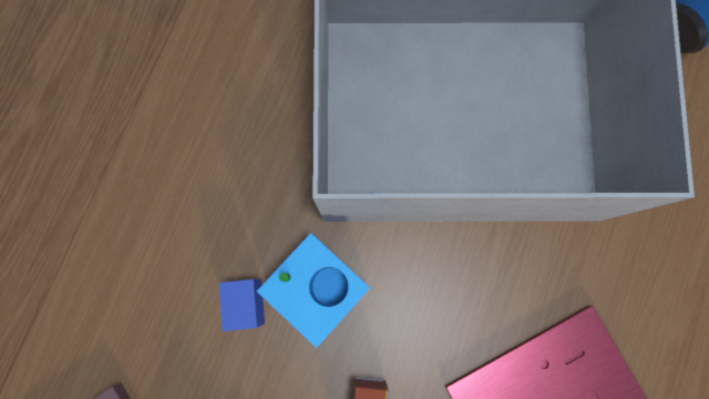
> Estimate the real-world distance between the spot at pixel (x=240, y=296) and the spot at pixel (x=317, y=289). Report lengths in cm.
6
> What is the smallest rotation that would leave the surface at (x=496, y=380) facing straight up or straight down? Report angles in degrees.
0
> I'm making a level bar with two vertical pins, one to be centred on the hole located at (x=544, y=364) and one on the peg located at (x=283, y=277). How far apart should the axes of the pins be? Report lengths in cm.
23
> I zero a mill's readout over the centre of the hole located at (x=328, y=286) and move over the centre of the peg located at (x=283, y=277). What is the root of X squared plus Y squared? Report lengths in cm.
3
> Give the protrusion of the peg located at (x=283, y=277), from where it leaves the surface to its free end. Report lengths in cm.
2
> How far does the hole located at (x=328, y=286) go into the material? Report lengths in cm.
4
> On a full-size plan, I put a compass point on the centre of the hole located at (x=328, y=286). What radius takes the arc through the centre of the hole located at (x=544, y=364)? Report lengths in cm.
20
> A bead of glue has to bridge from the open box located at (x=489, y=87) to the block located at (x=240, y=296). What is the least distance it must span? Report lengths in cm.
8
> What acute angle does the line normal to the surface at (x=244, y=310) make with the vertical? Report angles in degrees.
0
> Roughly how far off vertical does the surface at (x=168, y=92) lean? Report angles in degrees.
90
